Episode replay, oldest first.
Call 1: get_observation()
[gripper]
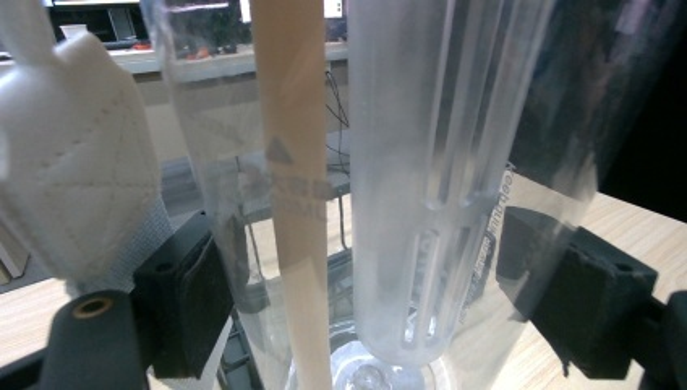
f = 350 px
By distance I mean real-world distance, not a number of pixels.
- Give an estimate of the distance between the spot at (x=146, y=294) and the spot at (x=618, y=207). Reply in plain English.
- The estimated distance from the spot at (x=618, y=207) to the spot at (x=146, y=294) is 537 mm.
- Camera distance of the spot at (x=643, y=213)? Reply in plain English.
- The camera is separated from the spot at (x=643, y=213) by 432 mm.
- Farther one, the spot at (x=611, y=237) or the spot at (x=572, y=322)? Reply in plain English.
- In this photo, of the spot at (x=611, y=237) and the spot at (x=572, y=322), the more distant one is the spot at (x=611, y=237).
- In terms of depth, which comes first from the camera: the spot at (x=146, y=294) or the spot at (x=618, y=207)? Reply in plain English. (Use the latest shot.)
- Between the spot at (x=146, y=294) and the spot at (x=618, y=207), the one closer to the camera is the spot at (x=146, y=294).
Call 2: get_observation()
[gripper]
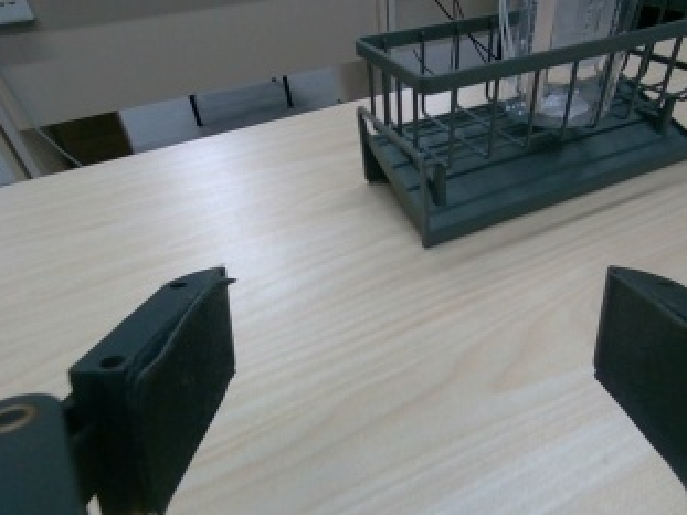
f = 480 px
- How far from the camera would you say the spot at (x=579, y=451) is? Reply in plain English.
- The camera sees the spot at (x=579, y=451) at a depth of 188 mm.
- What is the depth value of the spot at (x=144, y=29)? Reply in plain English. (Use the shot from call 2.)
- The range from the camera to the spot at (x=144, y=29) is 1441 mm.
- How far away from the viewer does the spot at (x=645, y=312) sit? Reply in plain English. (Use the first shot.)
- Measured from the camera, the spot at (x=645, y=312) is 66 mm away.
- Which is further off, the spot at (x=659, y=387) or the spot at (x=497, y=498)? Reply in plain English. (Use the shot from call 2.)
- When the spot at (x=659, y=387) and the spot at (x=497, y=498) are compared by camera distance, the farther is the spot at (x=497, y=498).
